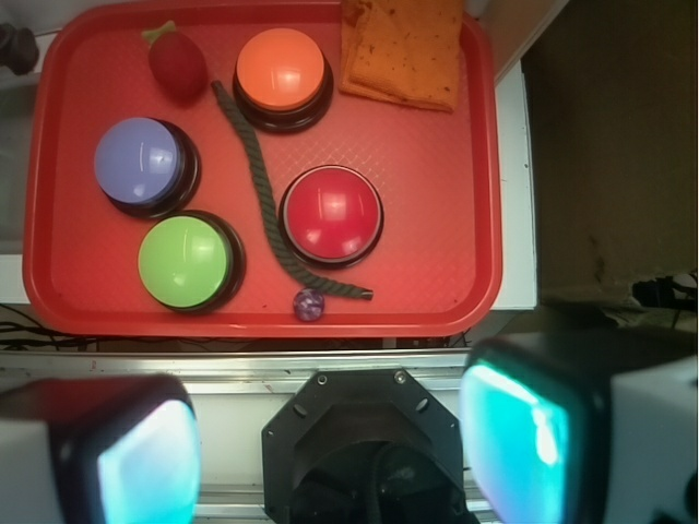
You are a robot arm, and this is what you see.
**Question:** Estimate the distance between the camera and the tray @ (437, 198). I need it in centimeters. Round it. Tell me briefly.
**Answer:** It's roughly 31 centimetres from the lens.

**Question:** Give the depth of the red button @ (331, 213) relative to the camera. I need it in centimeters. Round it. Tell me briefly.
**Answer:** The camera is 28 centimetres from the red button @ (331, 213).

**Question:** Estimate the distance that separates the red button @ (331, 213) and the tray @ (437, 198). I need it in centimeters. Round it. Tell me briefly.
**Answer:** About 10 centimetres, straight-line.

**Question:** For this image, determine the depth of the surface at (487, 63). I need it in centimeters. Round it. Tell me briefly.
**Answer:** Looks like 31 centimetres.

